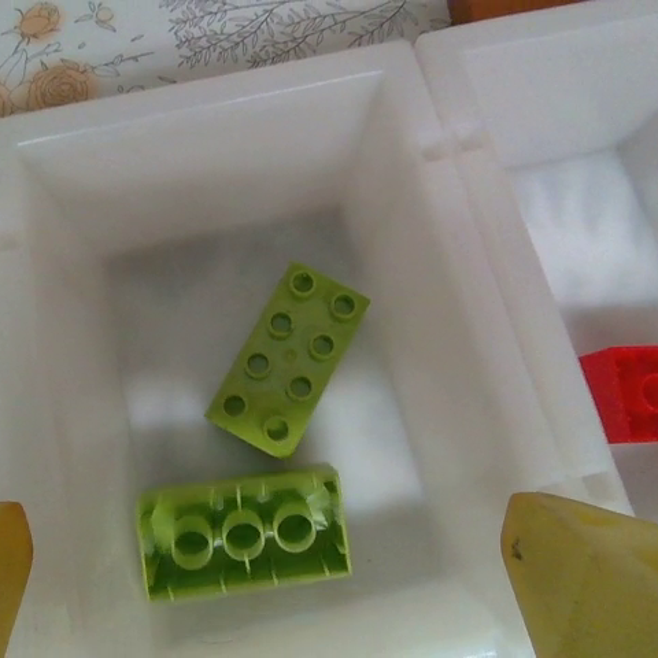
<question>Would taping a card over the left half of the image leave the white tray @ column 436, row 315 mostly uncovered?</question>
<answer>yes</answer>
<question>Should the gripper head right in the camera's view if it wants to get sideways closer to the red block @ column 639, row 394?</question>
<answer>yes</answer>
